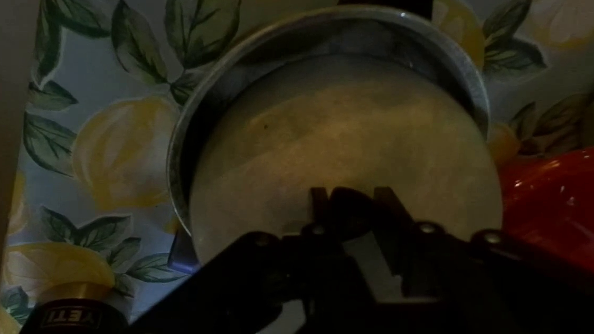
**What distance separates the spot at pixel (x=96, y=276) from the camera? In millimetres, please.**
About 294 millimeters

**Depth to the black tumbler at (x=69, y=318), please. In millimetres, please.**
About 267 millimeters

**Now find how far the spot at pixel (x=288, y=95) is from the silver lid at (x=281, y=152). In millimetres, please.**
About 27 millimeters

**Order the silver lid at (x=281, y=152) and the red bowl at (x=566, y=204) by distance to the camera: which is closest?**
The silver lid

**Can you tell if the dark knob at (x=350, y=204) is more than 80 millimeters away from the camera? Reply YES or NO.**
YES

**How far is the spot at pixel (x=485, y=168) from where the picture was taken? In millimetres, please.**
About 182 millimeters

